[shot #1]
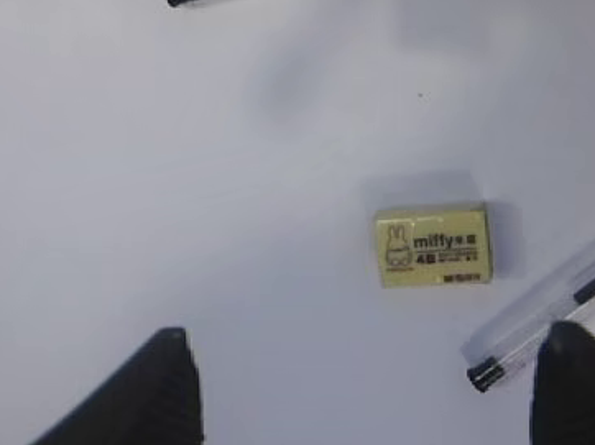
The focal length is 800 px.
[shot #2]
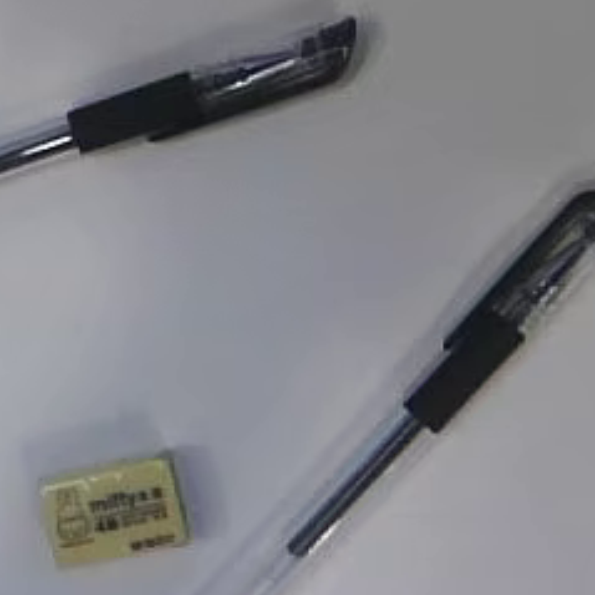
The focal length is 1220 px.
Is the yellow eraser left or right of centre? left
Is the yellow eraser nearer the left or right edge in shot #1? right
